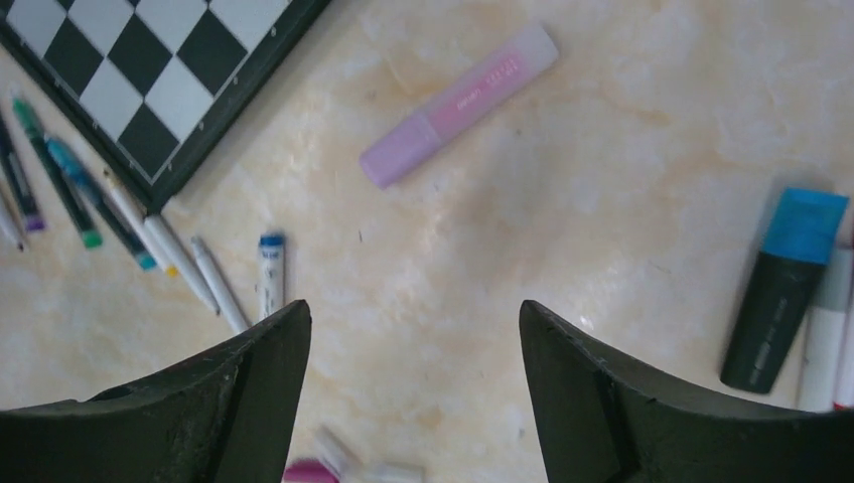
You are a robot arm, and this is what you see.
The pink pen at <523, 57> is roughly 2.2 cm across.
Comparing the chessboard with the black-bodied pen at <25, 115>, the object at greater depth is the black-bodied pen.
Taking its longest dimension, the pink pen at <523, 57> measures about 11.8 cm.
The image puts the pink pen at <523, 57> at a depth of 22.2 cm.
